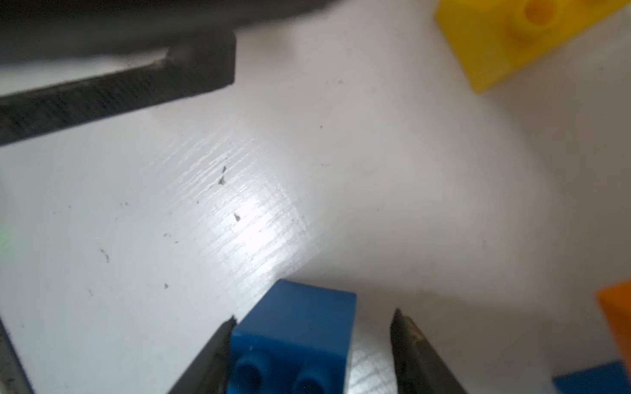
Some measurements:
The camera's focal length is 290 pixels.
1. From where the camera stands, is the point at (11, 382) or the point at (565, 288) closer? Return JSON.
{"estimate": "point at (565, 288)"}
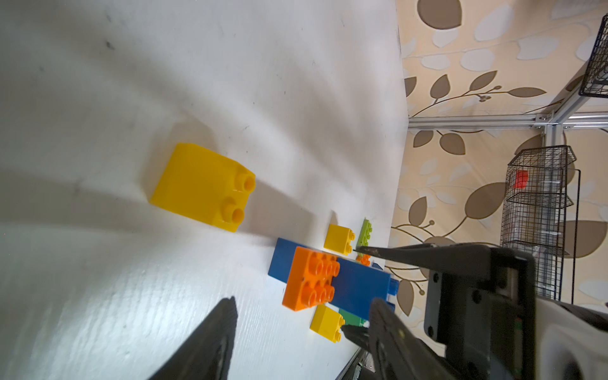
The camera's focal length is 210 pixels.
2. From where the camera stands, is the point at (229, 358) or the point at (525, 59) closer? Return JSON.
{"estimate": "point at (229, 358)"}
